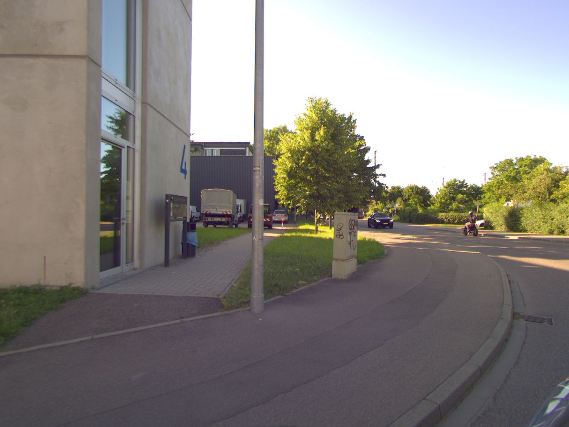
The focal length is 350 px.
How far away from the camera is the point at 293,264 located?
7.62 metres

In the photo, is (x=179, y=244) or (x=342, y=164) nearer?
(x=179, y=244)

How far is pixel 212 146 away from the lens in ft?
239

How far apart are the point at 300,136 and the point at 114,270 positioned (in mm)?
12576

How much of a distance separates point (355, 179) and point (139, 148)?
1428cm

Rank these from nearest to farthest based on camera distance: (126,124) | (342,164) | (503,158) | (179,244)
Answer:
(126,124)
(179,244)
(342,164)
(503,158)

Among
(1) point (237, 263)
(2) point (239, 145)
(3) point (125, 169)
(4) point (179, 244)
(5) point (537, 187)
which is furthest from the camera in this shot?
(2) point (239, 145)

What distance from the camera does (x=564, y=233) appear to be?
23068 mm

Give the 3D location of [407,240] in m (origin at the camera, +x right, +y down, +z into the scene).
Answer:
(6.19, 1.32, 17.72)

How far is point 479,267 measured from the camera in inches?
368

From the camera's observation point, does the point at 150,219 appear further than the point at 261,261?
No

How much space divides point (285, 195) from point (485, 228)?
2147cm

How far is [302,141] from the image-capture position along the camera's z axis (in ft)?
57.4

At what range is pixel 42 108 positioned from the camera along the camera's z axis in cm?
536

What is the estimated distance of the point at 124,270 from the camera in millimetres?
7069

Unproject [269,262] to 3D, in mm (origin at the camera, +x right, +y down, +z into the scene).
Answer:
(-339, 1092, 8204)

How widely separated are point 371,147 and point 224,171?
2458 cm

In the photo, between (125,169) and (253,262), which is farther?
(253,262)

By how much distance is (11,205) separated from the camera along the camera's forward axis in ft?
17.6

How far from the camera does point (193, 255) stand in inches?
382

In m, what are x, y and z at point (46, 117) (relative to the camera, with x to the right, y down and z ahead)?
(-3.61, -1.41, 5.36)

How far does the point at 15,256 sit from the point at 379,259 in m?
8.58

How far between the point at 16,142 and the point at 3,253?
1.63 metres
